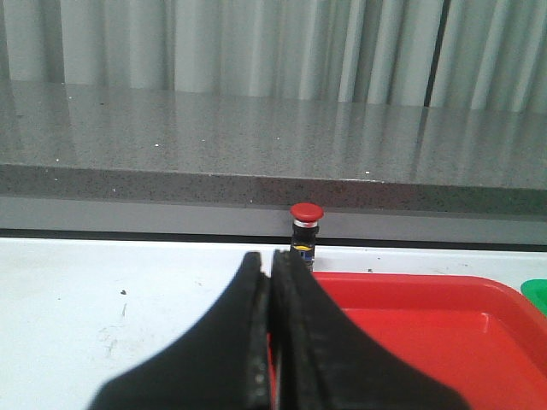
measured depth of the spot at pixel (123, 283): 18.0 inches
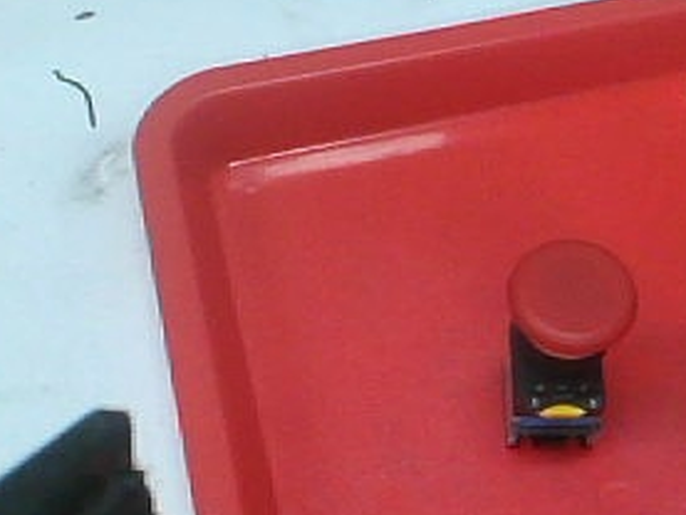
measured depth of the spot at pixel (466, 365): 16.7 inches
